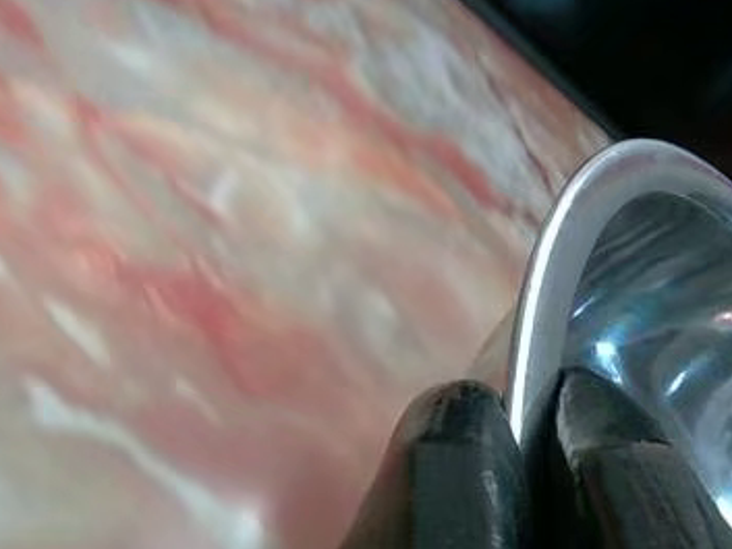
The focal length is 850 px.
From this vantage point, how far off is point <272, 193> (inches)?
12.9 inches
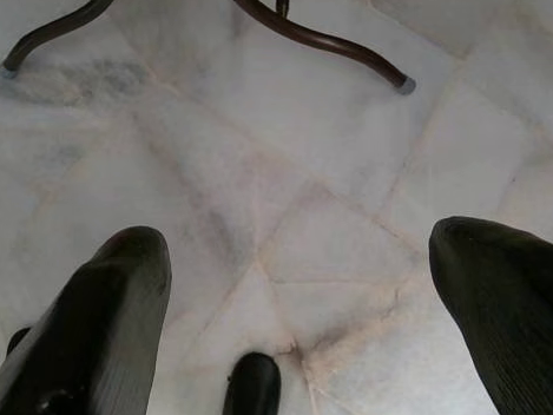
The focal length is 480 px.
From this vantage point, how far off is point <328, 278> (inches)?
26.3 inches
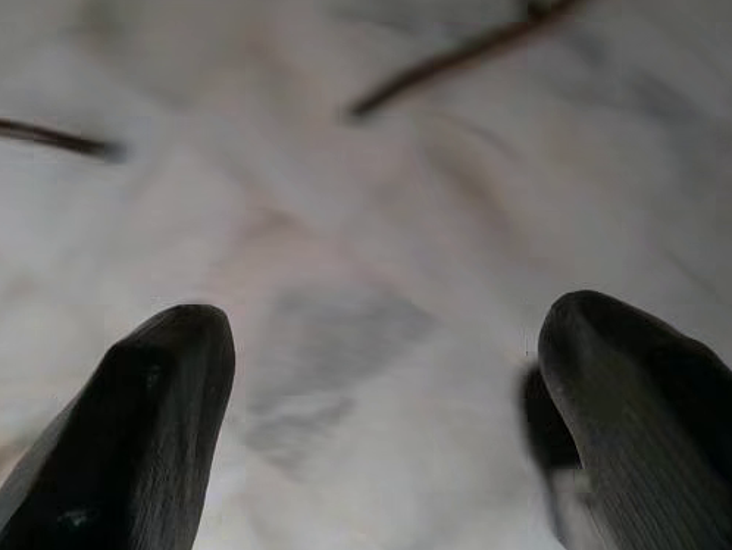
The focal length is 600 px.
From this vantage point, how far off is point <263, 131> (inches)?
30.8 inches
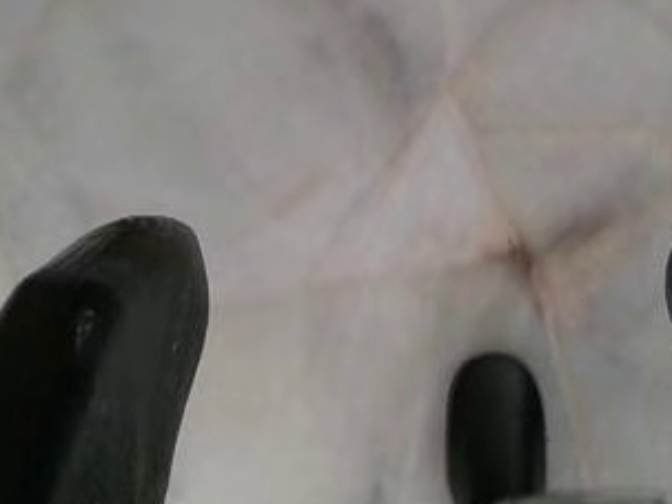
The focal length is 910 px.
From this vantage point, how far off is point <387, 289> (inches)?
26.8 inches
